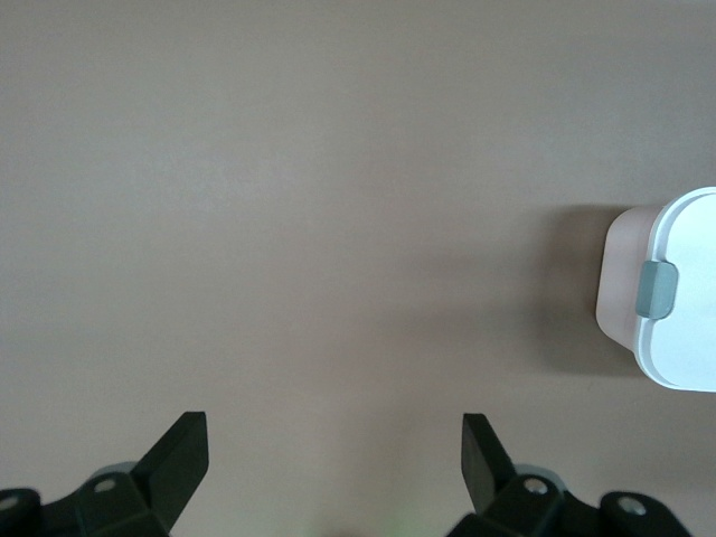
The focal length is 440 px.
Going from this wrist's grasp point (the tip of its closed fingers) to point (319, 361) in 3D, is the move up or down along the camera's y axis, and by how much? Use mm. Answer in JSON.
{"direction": "down", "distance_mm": 70}

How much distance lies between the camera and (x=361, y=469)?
67.6 cm

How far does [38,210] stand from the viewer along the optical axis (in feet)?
1.982

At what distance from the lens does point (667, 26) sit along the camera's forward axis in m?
0.592

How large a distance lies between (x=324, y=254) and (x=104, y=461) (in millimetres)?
469

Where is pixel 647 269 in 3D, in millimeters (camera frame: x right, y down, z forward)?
(326, -5, 490)

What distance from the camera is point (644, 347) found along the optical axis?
50.2 cm

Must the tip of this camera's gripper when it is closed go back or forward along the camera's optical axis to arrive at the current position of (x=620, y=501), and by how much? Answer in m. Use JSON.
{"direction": "back", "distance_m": 0.067}

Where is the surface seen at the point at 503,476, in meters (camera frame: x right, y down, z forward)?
(0.038, 0.054, 0.114)

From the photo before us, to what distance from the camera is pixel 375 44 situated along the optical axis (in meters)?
0.585

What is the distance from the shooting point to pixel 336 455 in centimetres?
67.1

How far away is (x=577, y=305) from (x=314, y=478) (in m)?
0.482

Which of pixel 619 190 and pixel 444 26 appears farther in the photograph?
pixel 619 190

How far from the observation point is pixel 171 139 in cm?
59.6

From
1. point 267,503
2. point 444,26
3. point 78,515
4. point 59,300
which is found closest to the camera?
point 78,515

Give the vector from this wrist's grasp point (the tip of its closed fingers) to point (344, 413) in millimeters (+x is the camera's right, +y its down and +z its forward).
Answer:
(-16, 152, 497)

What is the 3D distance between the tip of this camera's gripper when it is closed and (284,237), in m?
0.480

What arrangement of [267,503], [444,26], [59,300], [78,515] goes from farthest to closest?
[267,503]
[59,300]
[444,26]
[78,515]

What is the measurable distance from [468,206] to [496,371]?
0.834 feet

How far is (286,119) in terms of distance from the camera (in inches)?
23.48

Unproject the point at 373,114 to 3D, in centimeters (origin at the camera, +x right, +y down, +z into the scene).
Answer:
(1.6, -21.9, 59.9)

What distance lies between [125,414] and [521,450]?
613mm

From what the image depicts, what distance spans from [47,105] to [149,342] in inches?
13.92

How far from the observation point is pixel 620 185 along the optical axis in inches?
24.52

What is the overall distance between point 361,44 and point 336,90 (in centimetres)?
7.0

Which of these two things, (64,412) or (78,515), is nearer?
(78,515)
